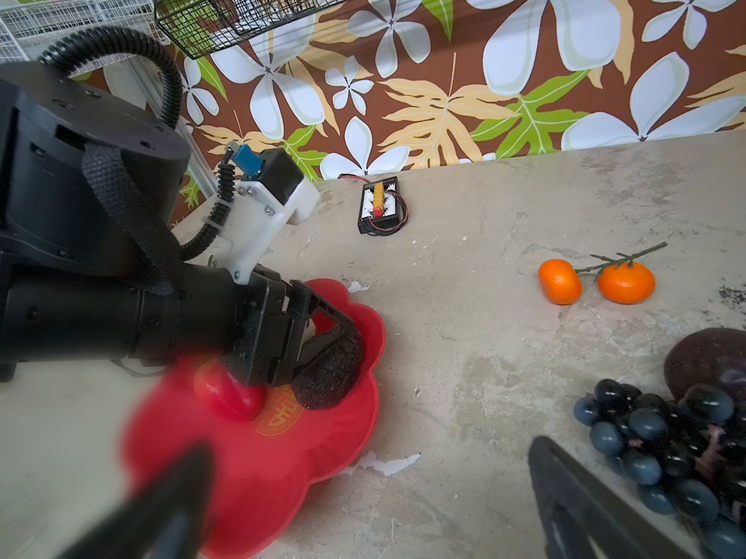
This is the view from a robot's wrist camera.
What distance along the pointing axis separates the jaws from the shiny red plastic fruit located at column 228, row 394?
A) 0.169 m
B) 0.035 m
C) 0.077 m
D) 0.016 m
A)
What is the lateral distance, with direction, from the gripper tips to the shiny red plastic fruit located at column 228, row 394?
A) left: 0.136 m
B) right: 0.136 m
A)
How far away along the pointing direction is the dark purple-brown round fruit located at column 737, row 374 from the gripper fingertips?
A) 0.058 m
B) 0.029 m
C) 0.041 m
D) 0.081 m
D)
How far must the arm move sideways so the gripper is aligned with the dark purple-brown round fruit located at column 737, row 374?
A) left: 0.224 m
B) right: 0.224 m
B)
